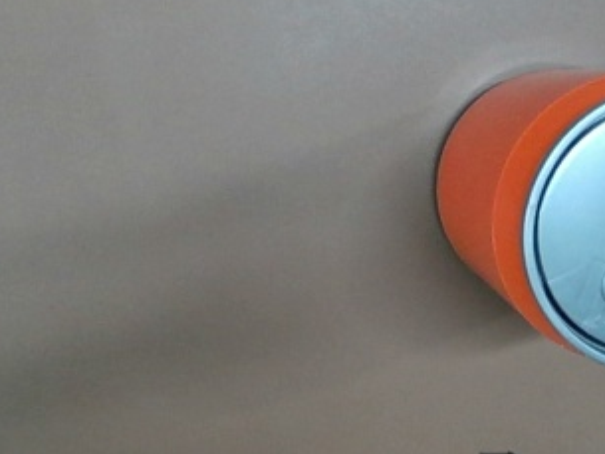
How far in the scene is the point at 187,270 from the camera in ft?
2.083

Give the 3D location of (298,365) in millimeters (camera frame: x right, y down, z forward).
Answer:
(-3, 116, 653)

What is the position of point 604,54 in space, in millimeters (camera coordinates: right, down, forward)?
(240, -138, 603)

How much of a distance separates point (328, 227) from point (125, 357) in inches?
7.97

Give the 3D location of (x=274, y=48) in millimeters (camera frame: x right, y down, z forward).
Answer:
(-22, -141, 598)

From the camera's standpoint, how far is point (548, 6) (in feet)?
1.951

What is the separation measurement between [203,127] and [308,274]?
14.7 centimetres

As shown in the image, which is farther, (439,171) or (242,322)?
(242,322)

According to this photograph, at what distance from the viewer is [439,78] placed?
1.986 ft

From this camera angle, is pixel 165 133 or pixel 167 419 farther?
pixel 167 419

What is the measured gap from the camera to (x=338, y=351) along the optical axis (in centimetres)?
65.1

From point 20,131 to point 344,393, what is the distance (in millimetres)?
342

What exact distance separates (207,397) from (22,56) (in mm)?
317

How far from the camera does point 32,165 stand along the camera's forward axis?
61.5 centimetres

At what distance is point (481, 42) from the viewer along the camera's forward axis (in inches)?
23.62

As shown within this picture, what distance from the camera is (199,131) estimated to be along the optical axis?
0.611 metres

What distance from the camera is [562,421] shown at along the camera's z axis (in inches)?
26.28

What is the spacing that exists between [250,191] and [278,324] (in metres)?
0.114

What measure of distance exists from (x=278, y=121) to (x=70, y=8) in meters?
0.185

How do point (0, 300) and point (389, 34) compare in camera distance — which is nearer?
point (389, 34)

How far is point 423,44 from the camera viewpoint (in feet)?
1.967
